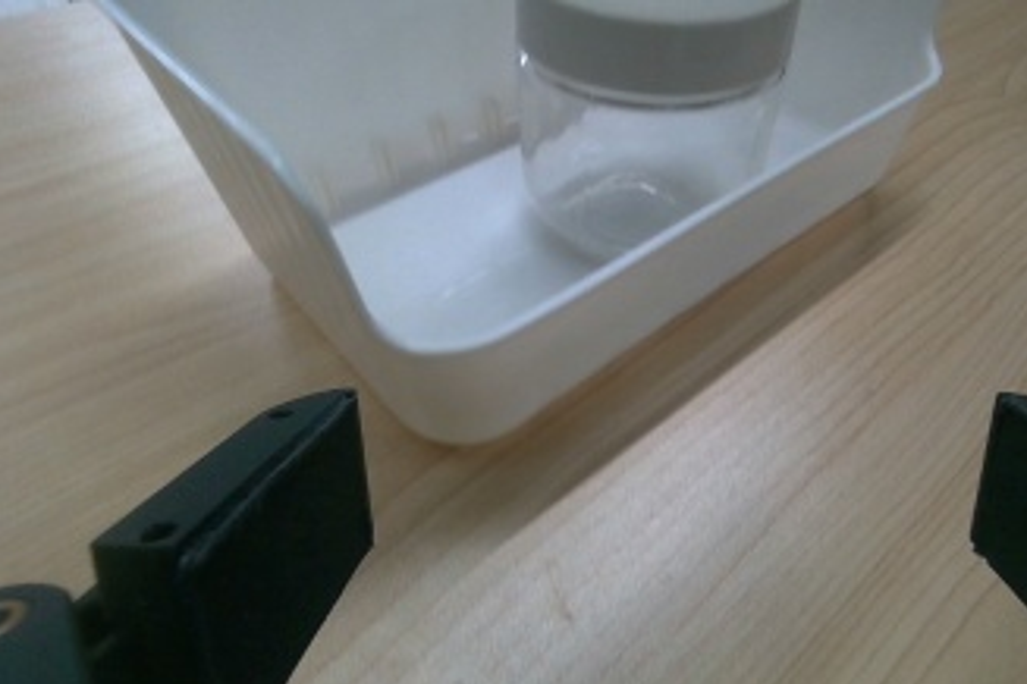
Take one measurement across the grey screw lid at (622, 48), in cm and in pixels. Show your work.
True size ≈ 7.0 cm
Endpoints: (522, 48), (789, 48)
Apparent size = 789 - 522 = 267 px
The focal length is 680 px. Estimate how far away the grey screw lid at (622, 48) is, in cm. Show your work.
Depth = focal length * true size / apparent size = 680 * 7.0 / 267 = 17.8 cm
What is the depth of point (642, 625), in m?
0.162
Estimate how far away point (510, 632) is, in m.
0.160
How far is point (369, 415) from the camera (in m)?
0.198
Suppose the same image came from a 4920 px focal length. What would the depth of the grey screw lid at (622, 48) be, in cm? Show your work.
Depth = focal length * true size / apparent size = 4920 * 7.0 / 267 = 129.0 cm
